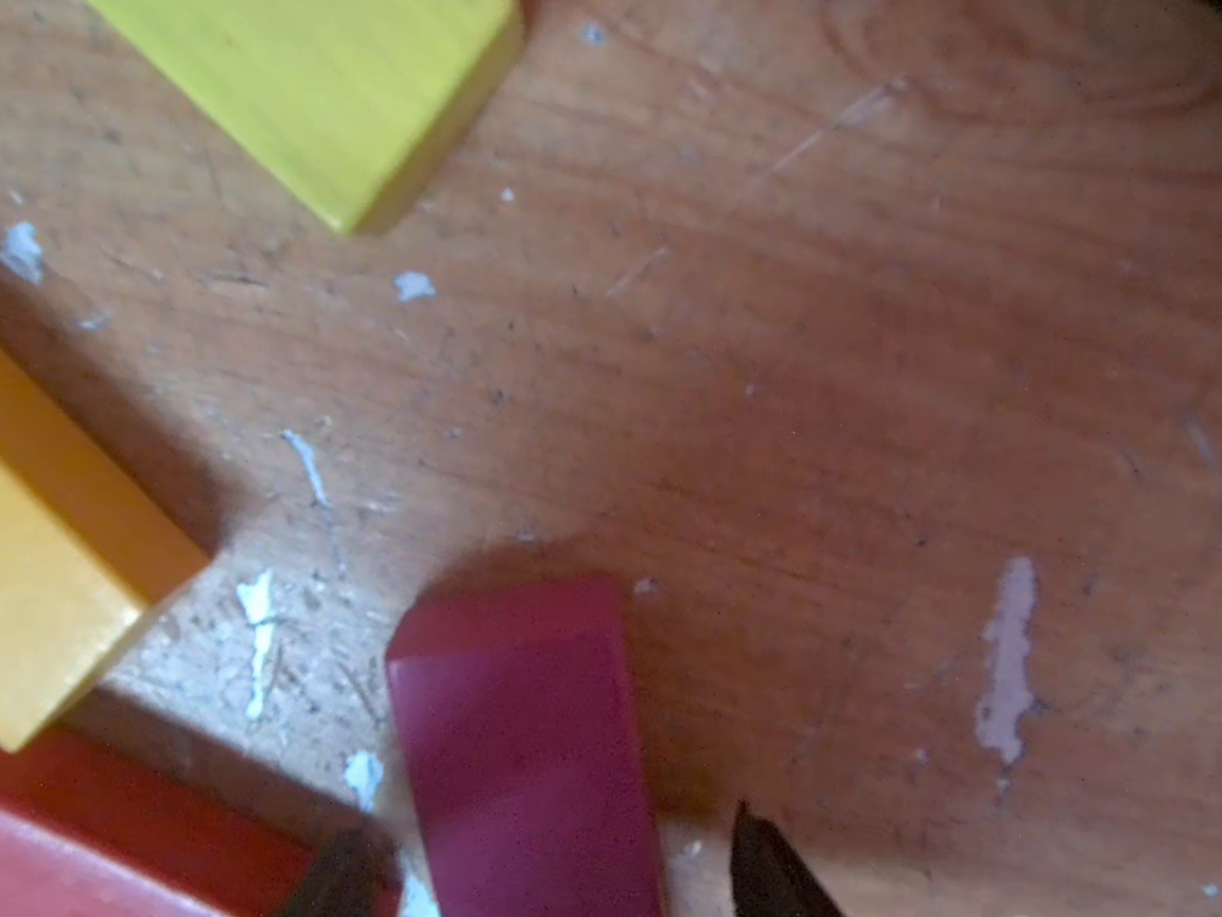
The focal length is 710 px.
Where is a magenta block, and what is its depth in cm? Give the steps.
Location: (506, 665)
Edge pixels: (427, 852), (653, 818)
Size in pixels = √((653 - 427)² + (852 - 818)²) = 229 px
True size ≈ 2.8 cm
Depth = focal length × true size / size in pixels = 710 × 2.8 / 229 = 8.7 cm
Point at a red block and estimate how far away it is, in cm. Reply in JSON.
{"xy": [97, 895], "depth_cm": 9.2}
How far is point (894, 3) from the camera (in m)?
0.081
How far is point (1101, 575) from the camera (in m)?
0.094
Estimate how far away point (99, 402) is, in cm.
9.5
